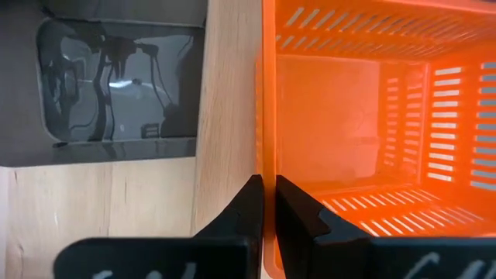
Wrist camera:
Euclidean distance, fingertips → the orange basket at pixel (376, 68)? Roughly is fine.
6 inches
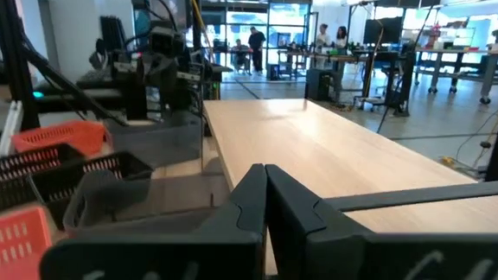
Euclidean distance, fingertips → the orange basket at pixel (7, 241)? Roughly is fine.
14 inches
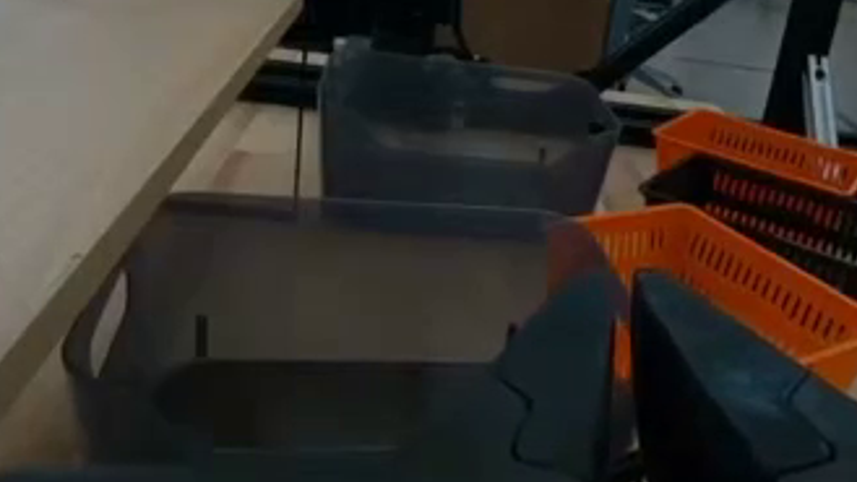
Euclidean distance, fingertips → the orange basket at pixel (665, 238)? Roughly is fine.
16 inches
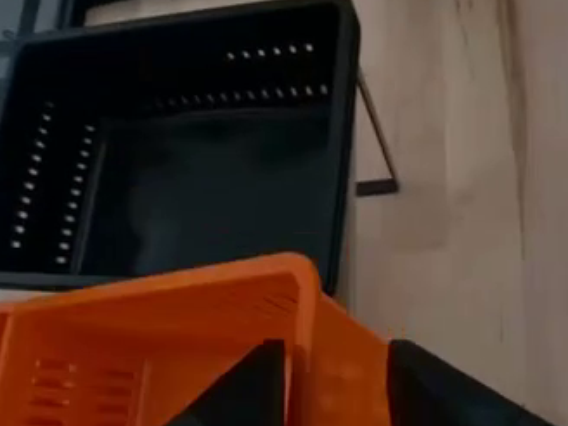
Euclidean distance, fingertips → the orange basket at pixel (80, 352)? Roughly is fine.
6 inches
